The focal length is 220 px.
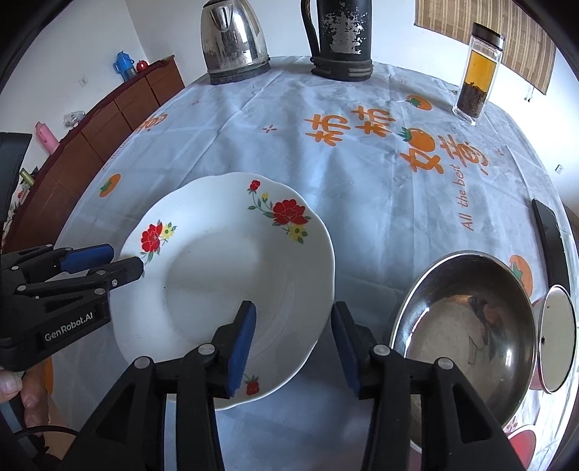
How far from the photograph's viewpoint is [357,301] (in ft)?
0.530

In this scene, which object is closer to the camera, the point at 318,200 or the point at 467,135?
the point at 318,200

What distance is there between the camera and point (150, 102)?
143.3 cm

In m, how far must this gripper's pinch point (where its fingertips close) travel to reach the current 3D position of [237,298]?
0.049

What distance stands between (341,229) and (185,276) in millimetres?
139

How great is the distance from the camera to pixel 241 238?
0.576 feet

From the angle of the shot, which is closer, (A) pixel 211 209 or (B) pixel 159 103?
(A) pixel 211 209

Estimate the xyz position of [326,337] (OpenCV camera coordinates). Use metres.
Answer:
(0.026, 0.064, 0.151)

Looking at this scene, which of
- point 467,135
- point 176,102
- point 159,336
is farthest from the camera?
point 176,102

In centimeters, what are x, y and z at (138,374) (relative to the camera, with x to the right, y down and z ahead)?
(-5.6, 4.5, 5.7)

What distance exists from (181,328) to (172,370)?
0.091m

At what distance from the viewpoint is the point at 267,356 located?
0.121 m

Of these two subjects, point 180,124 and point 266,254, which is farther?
point 180,124

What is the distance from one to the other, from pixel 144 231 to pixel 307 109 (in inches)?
11.07

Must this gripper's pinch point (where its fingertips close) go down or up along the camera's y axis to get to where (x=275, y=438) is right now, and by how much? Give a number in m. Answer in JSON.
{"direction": "down", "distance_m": 0.103}

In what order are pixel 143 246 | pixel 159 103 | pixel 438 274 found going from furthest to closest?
pixel 159 103 → pixel 143 246 → pixel 438 274

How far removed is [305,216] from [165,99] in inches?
95.30

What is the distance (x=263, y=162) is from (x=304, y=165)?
1.89 inches

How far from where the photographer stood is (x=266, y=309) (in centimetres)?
14.8

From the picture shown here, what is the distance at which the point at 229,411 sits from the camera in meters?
0.131

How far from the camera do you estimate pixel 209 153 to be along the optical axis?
0.868ft

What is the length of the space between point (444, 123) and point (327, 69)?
10.03 inches

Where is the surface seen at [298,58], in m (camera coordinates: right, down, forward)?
(0.018, -0.539, 0.456)

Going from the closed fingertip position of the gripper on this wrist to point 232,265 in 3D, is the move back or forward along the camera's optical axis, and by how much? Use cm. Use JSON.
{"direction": "forward", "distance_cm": 3.9}

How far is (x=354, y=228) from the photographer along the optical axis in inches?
7.49

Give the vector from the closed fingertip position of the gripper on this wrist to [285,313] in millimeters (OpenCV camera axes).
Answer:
(-5, 5, 10)

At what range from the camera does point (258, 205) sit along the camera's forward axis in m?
0.169
